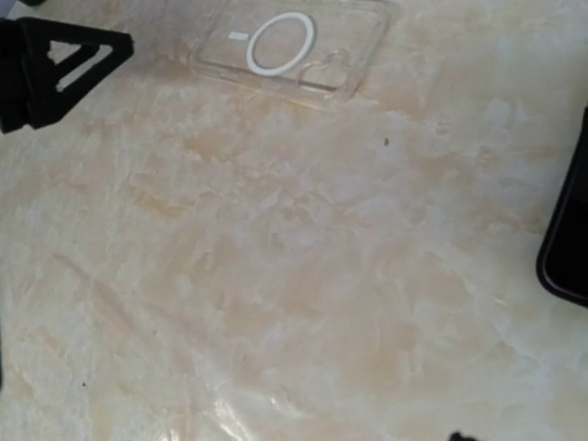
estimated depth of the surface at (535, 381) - 0.194 metres.
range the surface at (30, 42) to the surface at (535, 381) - 0.322 metres.
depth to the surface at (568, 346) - 0.191 metres.
